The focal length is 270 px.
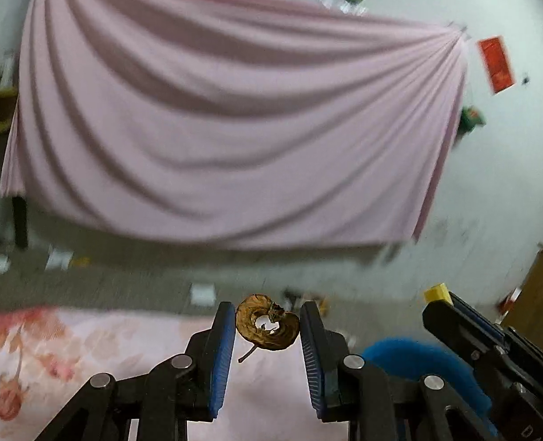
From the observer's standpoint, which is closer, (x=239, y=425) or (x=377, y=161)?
(x=239, y=425)

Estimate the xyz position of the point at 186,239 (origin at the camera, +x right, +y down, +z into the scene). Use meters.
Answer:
(-0.301, 0.064, 0.935)

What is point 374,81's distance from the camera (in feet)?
2.97

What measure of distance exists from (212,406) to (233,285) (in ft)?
3.77

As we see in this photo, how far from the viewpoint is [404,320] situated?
1258 mm

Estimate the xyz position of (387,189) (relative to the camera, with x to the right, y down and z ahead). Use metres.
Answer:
(0.475, -0.131, 1.047)

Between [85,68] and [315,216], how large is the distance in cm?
101.0

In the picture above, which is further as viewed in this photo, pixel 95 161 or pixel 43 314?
pixel 95 161

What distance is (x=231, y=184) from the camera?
3.071 ft

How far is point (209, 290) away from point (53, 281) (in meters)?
0.66

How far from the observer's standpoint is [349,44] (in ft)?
2.72

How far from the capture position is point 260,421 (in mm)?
171

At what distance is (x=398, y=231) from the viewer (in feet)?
3.64

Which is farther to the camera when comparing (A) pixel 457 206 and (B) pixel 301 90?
(A) pixel 457 206

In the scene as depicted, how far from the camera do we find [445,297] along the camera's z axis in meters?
0.12

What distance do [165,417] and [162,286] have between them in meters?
1.08

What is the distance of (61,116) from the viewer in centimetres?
66.9
